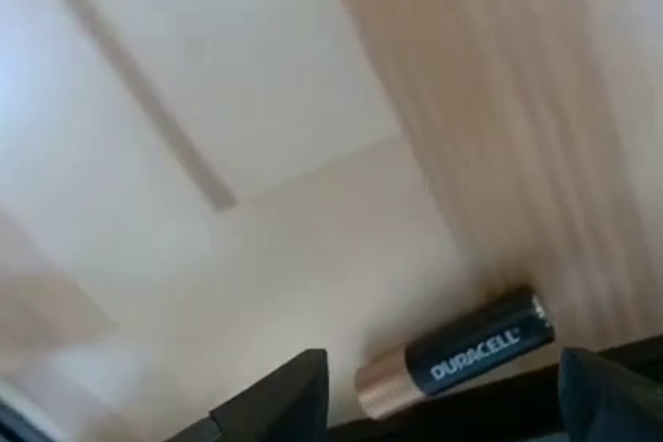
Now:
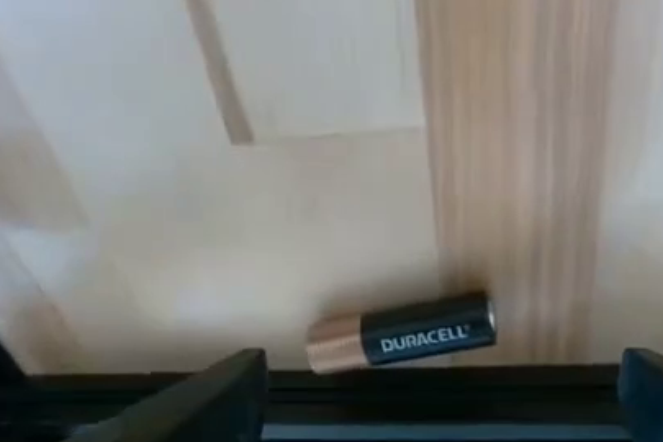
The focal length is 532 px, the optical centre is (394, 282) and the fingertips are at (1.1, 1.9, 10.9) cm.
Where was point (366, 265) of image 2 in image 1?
[390, 287]
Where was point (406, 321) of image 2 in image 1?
[451, 342]
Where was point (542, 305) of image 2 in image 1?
[597, 281]
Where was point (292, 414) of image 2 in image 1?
out of view
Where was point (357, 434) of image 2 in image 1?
out of view
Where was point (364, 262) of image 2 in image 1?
[387, 285]
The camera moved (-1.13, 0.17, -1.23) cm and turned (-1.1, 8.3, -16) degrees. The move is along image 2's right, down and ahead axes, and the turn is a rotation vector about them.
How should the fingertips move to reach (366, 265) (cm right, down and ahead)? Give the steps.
In image 1: (390, 287)
Lens distortion: small
With the camera's turn undone = (390, 287) rotated by (1.1, -8.3, 16) degrees = (313, 265)
Shift in x = 313 - 366 = -53 px
Pixels from centre = 313 - 394 = -81 px
Depth = (focal length * move right - pixels from centre * move ahead) / shift = (532 * (-1.13) - (-81) * (-1.23)) / (-53) = (-601.16 - 99.63) / (-53) = -700.79 / (-53) = 13.2 cm
Right of the camera = (x - centre x) * depth / focal length = (366 - 394) * 13.2 / 532 = -0.7 cm
Down from the camera = (y - centre y) * depth / focal length = (265 - 282) * 13.2 / 532 = -0.4 cm
Offset = (right, down, depth) - fingertips = (-0.7, -0.4, 13.2) - (1.1, 1.9, 10.9) = (-1.8, -2.3, 2.3) cm
Would the fingertips close on that exact spot? no
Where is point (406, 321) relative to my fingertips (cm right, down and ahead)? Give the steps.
In image 1: (451, 342)
Lens distortion: small
With the camera's turn undone = (451, 342) rotated by (1.1, -8.3, 16) degrees = (357, 334)
Shift in x = 357 - 406 = -49 px
Pixels from centre = 357 - 394 = -37 px
Depth = (focal length * move right - pixels from centre * move ahead) / shift = (532 * (-1.13) - (-37) * (-1.23)) / (-49) = (-601.16 - 45.51) / (-49) = -646.67 / (-49) = 13.2 cm
Right of the camera = (x - centre x) * depth / focal length = (406 - 394) * 13.2 / 532 = 0.3 cm
Down from the camera = (y - centre y) * depth / focal length = (321 - 282) * 13.2 / 532 = 1.0 cm
Offset = (right, down, depth) - fingertips = (0.3, 1.0, 13.2) - (1.1, 1.9, 10.9) = (-0.8, -0.9, 2.3) cm
Would the fingertips close on that exact spot? no
